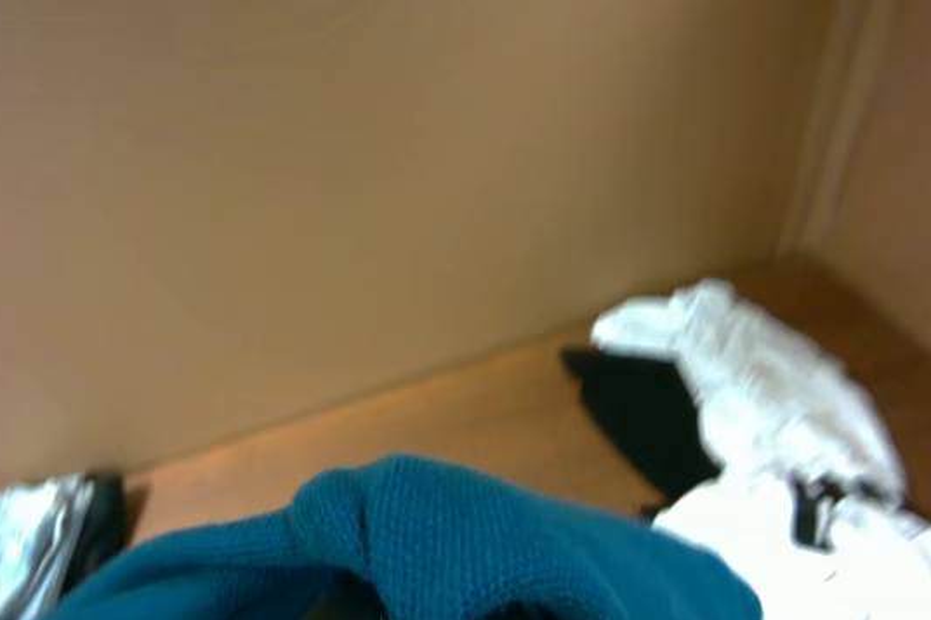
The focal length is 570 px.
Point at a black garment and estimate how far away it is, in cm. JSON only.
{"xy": [638, 402], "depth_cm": 69.5}
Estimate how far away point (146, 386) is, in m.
0.758
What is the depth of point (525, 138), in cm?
61.2
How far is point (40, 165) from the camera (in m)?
0.530
